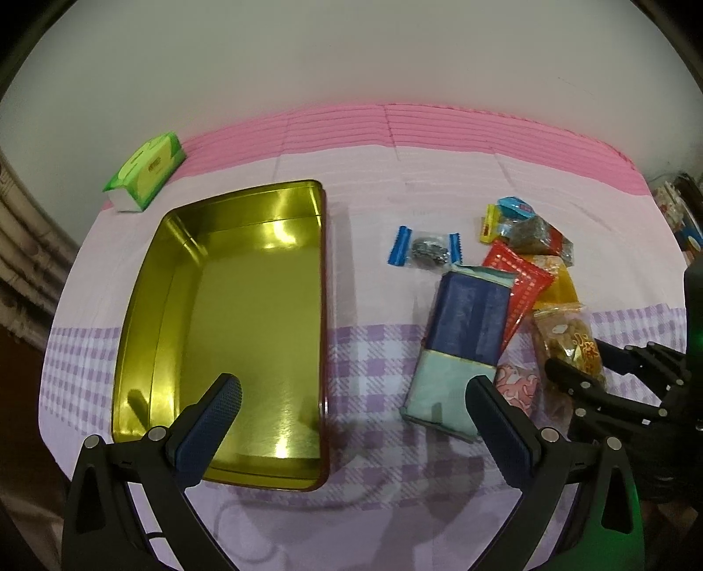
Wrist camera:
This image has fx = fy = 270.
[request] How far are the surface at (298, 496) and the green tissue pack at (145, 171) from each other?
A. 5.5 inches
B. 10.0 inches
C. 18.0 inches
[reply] C. 18.0 inches
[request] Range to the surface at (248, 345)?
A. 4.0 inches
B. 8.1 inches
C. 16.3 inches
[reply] B. 8.1 inches
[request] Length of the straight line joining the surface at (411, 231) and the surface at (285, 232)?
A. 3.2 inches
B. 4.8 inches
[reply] B. 4.8 inches
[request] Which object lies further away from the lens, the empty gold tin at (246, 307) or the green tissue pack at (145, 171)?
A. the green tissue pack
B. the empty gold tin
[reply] A. the green tissue pack
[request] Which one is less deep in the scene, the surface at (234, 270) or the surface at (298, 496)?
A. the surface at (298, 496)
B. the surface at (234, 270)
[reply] A. the surface at (298, 496)
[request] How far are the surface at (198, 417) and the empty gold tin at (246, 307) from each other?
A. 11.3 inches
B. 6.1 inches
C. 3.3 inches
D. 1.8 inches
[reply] B. 6.1 inches
